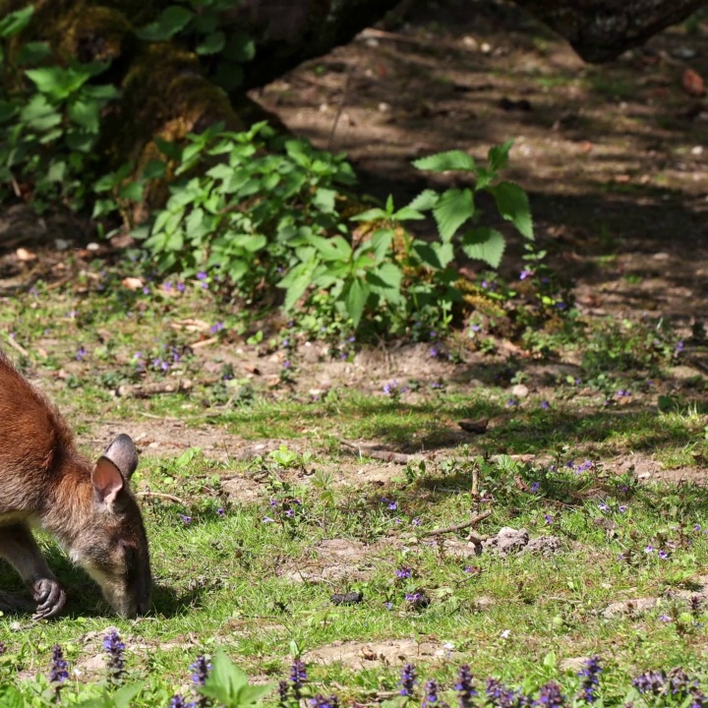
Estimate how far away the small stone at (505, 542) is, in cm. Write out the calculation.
Edge pixels: (482, 545), (529, 536)
Actual size: about 19.0 cm
Apparent size = sqrt((529 - 482)^2 + (545 - 536)^2) = 48 px
Focal length: about 2640 px
Distance from the camera = focal length * actual size / apparent size = 2640 * 19.0 / 48 = 1045.0 cm
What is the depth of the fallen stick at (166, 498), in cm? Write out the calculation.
Edge pixels: (135, 493), (189, 504)
Actual size: about 24.7 cm
Apparent size = sqrt((189 - 135)^2 + (504 - 493)^2) = 55 px
Distance from the camera = focal length * actual size / apparent size = 2640 * 24.7 / 55 = 1185.6 cm
